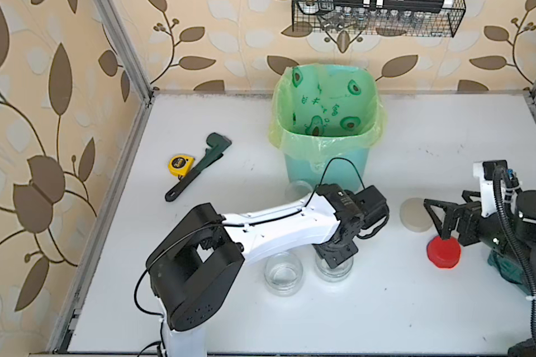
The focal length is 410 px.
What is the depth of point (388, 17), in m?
0.90
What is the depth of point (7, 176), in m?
0.73
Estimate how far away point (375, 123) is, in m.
0.82
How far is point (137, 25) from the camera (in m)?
1.09
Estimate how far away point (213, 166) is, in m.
1.07
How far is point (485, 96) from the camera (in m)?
1.23
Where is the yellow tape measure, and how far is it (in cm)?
(179, 165), 103.7 cm
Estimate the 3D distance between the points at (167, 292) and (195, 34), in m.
0.79
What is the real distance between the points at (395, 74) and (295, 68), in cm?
39.8
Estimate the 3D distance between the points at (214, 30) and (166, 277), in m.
0.76
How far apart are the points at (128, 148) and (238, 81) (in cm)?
36.4
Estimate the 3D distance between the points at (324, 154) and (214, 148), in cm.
40.0
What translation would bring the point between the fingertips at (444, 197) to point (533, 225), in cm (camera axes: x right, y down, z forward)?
6.1, 0.8, -20.2
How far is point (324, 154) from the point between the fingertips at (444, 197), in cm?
23.9
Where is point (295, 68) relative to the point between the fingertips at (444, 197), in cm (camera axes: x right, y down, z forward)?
-28.5, -26.6, 15.7
